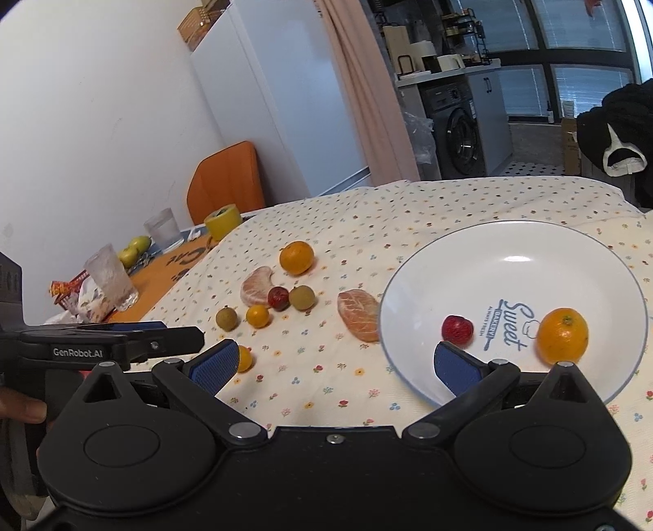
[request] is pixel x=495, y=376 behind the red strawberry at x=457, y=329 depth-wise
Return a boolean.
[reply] False
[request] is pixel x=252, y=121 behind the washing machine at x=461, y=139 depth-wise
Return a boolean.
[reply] False
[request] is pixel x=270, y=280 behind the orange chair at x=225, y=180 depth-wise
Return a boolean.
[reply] False
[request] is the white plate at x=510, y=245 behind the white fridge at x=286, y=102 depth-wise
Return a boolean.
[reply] False
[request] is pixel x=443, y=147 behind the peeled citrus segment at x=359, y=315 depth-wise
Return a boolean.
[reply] True
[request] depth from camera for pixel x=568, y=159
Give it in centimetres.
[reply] Approximately 167.7 centimetres
